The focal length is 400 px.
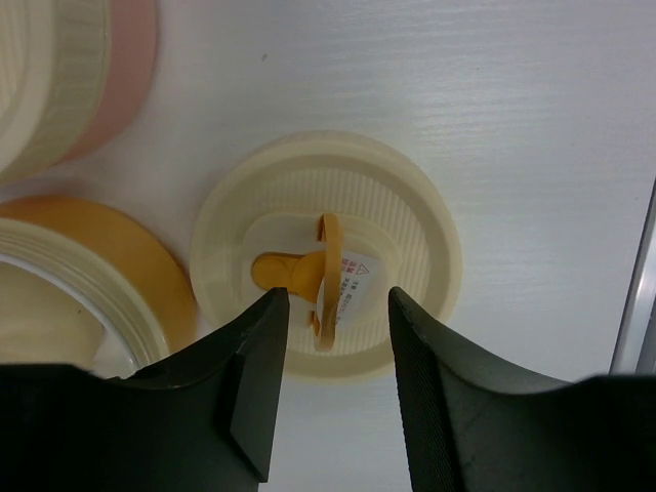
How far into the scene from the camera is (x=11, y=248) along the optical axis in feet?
0.417

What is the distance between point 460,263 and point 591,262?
67 mm

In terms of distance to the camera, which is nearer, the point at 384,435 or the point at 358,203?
the point at 358,203

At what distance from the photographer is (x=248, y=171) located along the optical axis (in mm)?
153

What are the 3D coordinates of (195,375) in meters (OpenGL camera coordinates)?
(-0.025, -0.023, -0.072)

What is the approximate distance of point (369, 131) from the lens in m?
0.162

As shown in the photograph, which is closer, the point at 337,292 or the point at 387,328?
the point at 337,292

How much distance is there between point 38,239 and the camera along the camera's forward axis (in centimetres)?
13.5

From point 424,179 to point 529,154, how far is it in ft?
0.155

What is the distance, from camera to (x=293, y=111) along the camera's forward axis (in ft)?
0.526

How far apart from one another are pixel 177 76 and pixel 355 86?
0.230ft

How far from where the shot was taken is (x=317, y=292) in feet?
0.556

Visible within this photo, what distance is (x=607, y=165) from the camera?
0.163 m

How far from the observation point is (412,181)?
0.152m

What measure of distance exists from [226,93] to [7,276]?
0.352ft

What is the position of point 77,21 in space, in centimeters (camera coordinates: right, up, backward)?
(-6.6, 5.8, -10.2)

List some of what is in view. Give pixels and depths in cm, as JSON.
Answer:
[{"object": "white counter", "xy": [513, 103], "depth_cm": 15.5}, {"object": "loose round lid", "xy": [410, 236], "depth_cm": 16.7}]

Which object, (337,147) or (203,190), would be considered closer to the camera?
(337,147)
